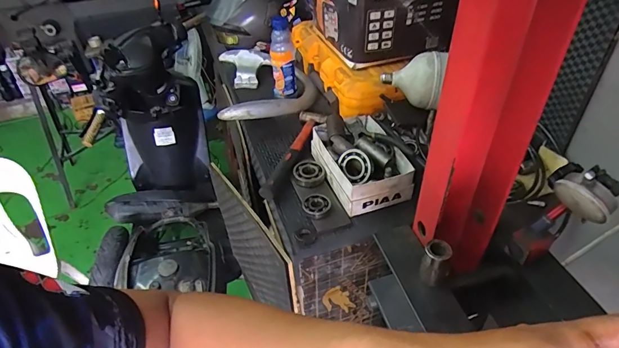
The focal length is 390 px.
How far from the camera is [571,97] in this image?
724 millimetres

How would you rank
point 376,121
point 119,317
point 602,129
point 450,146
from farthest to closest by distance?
point 376,121 → point 602,129 → point 450,146 → point 119,317

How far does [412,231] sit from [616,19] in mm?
472

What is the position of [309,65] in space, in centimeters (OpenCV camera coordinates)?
(0.1, -31.7, 114.7)

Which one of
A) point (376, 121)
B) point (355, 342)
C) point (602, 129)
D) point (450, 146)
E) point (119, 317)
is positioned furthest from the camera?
point (376, 121)

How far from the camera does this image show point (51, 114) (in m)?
2.06

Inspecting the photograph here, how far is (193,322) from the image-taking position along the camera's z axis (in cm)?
32.1

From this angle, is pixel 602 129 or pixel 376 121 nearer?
pixel 602 129

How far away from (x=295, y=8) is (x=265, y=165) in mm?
621

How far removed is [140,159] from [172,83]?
45.3cm

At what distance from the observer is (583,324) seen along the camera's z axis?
0.24m

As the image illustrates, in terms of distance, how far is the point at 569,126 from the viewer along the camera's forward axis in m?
0.74

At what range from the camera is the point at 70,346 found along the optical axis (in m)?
0.24

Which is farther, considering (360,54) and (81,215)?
(81,215)

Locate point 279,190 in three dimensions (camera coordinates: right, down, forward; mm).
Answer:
(-63, 35, 818)

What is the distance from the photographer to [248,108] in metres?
0.93

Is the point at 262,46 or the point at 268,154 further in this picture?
the point at 262,46

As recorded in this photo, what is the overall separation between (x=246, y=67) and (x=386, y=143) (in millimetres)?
588

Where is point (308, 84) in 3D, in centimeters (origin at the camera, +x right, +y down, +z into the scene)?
(-0.4, -25.3, 110.4)

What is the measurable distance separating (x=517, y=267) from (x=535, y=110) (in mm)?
214

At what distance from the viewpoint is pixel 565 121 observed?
29.67 inches

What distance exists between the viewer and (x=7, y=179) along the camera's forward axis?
49.00 inches

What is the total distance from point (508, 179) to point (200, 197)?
1540 millimetres
